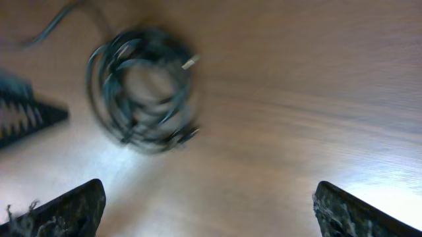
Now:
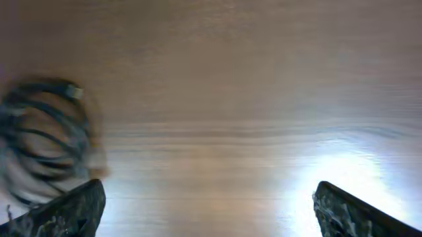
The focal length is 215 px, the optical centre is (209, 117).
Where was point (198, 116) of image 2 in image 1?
[341, 94]
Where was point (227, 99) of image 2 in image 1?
[388, 80]
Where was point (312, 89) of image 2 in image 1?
out of view
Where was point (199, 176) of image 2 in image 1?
[317, 161]
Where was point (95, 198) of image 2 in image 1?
on the gripper
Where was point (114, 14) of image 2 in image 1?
out of view
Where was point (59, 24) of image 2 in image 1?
out of view
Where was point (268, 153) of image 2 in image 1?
[420, 154]
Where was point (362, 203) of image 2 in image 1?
on the gripper
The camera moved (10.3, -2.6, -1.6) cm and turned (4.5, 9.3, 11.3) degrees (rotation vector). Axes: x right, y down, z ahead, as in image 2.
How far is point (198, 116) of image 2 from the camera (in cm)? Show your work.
In image 1: (341, 94)
Lens distortion: small
With the camera's turn undone = (341, 94) rotated by (-4.5, -9.3, -11.3) degrees = (292, 92)
Disparity in x = 292 − 198 = 94 px
Pixels from centre = 292 − 209 = 83 px
Depth = (focal length × move right − pixels from centre × move ahead) / disparity = (215 × 10.3 − 83 × (-1.6)) / 94 = (2214.5 − (-132.8)) / 94 = 2347.3 / 94 = 25.0 cm
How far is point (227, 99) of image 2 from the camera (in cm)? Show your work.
In image 1: (388, 80)
Lens distortion: small
With the camera's turn undone = (388, 80) rotated by (-4.5, -9.3, -11.3) degrees = (326, 73)
Disparity in x = 326 − 227 = 99 px
Pixels from centre = 326 − 209 = 117 px
Depth = (focal length × move right − pixels from centre × move ahead) / disparity = (215 × 10.3 − 117 × (-1.6)) / 99 = (2214.5 − (-187.2)) / 99 = 2401.7 / 99 = 24.3 cm
